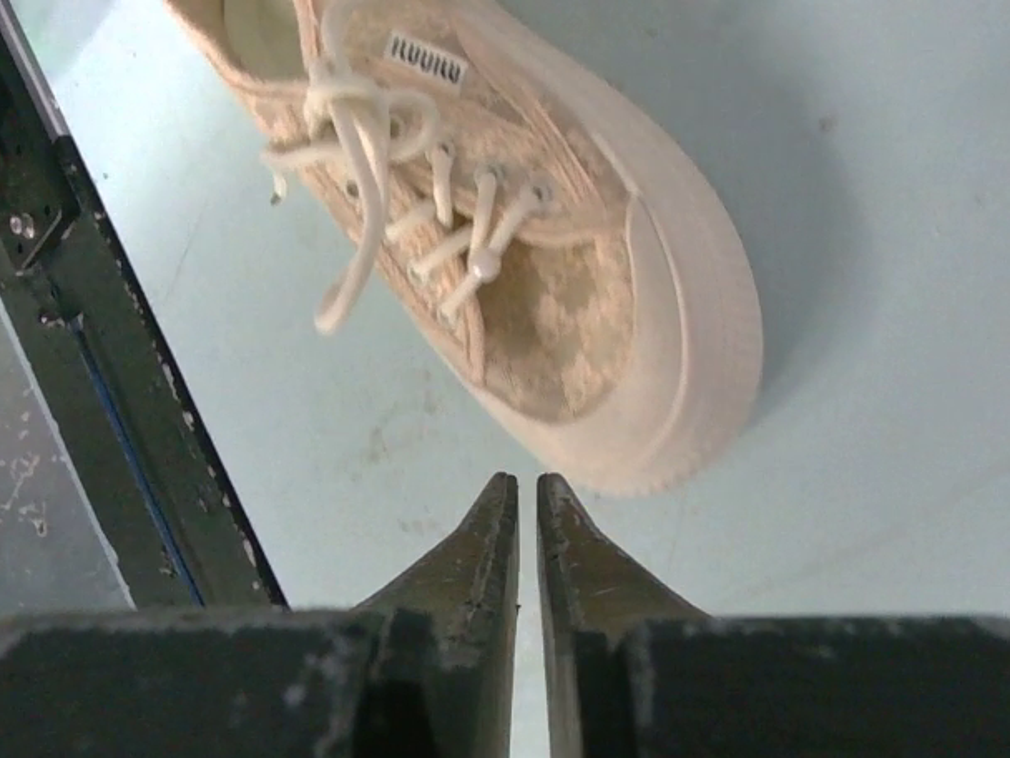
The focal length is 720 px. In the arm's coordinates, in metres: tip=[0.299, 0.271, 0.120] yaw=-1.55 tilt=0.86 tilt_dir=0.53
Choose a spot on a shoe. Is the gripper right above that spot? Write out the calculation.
Shoe: at (529, 211)
Where the gripper would land: (634, 430)
Error right in the image ≈ -0.031 m
Error up in the image ≈ 0.061 m
Image right, in the arm's axes = (cos(yaw), sin(yaw)) = (cos(-1.55), sin(-1.55)) = (0.021, -1.000)
Image up, in the arm's axes = (-sin(yaw), cos(yaw)) = (1.000, 0.021)
Move = error right · image right + error up · image up = -0.031 · (0.021, -1.000) + 0.061 · (1.000, 0.021) = (0.060, 0.032) m
New position = tip + move = (0.299, 0.271) + (0.060, 0.032) = (0.359, 0.303) m
Length of the move = √(0.060² + 0.032²) = 0.068 m
Lined up (within 0.02 m)? 0.068 ≥ 0.02, so no
